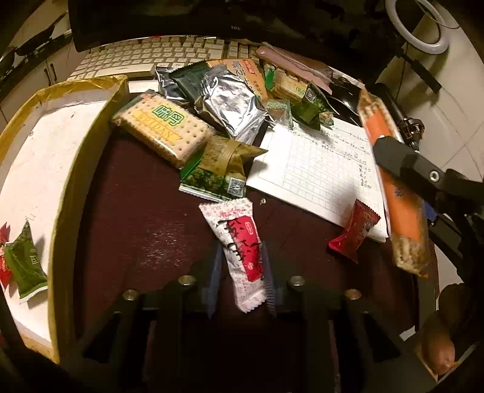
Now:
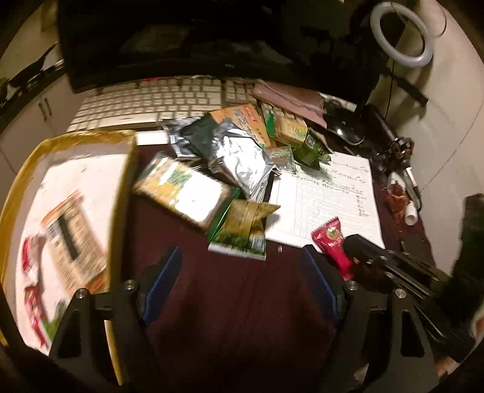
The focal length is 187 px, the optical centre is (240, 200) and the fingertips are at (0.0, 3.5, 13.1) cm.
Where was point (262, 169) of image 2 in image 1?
[252, 114]
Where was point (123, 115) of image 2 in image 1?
[120, 65]
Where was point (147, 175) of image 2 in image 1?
[130, 107]
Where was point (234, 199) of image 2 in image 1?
[213, 135]
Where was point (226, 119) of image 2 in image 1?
[220, 65]
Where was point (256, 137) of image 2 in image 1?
[252, 87]
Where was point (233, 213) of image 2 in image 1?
[210, 149]
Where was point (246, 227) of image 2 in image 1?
[222, 165]
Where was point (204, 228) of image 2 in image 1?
[179, 162]
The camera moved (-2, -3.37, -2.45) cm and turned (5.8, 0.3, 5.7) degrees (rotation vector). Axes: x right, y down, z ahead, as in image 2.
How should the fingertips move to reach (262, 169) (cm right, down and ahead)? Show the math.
Match in image 1: (252, 114)
Lens distortion: too large to triangulate
Depth ≈ 19.3 cm
Right of the camera = (x - centre x) · depth / focal length = (262 - 240) · 19.3 / 187 = 2.3 cm
Down from the camera = (y - centre y) · depth / focal length = (169 - 200) · 19.3 / 187 = -3.2 cm
From the fingertips = (right, down, depth) - fingertips = (2.3, -3.2, 19.3) - (0.0, 3.5, 13.1) = (2.3, -6.7, 6.2) cm
Between the fingers? no
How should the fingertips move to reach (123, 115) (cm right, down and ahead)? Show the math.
Match in image 1: (120, 65)
Lens distortion: too large to triangulate
Depth ≈ 22.3 cm
Right of the camera ≈ -17.8 cm
Down from the camera ≈ -13.1 cm
From the fingertips = (right, down, depth) - fingertips = (-17.8, -13.1, 22.3) - (0.0, 3.5, 13.1) = (-17.8, -16.6, 9.2) cm
Between the fingers? no
